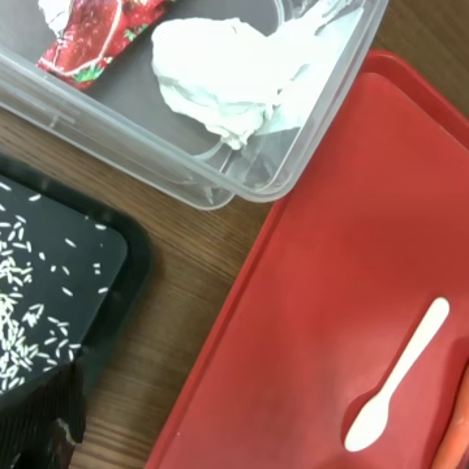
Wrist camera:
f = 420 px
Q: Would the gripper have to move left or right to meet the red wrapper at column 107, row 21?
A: left
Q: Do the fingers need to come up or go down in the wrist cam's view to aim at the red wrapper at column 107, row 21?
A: up
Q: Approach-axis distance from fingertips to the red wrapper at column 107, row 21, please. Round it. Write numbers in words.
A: eight inches
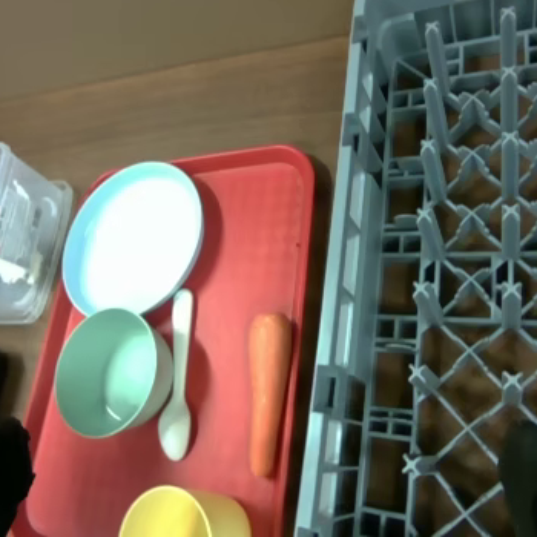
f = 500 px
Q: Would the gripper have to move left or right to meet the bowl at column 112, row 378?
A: left
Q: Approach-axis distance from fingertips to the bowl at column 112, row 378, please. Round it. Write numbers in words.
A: thirteen inches
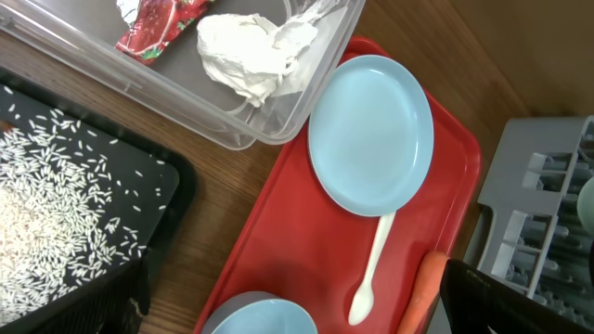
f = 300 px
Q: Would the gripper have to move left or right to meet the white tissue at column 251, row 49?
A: left
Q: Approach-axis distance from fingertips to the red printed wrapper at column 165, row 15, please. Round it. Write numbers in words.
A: eight inches
